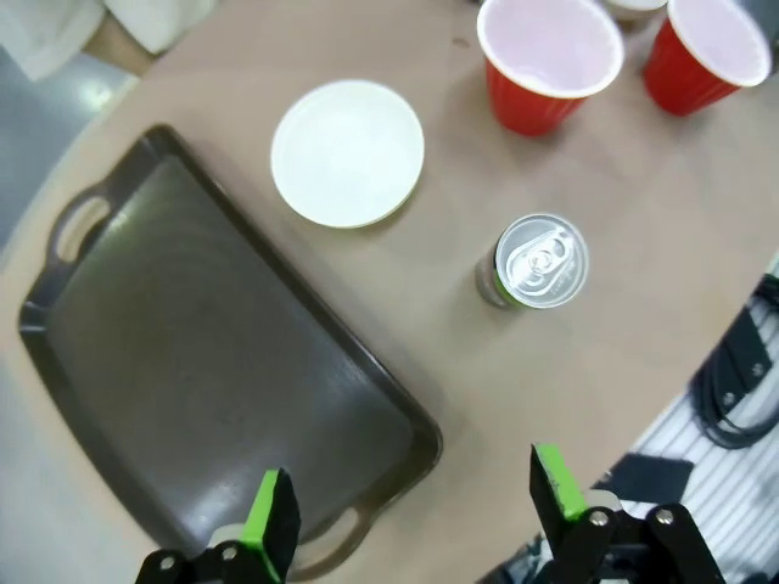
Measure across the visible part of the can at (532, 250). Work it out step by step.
Real span ~ 5.0 cm
Opposite edges: (532, 214), (532, 307)
Span in pixels = 307 - 214 = 93 px
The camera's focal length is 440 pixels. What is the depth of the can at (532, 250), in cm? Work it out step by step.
Distance = focal length * real span / span in pixels = 440 * 5.0 / 93 = 23.7 cm
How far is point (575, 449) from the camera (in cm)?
32.8
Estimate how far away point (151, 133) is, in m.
0.35
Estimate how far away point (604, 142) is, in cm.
33.2
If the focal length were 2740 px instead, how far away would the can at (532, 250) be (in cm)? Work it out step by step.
Distance = focal length * real span / span in pixels = 2740 * 5.0 / 93 = 147.3 cm
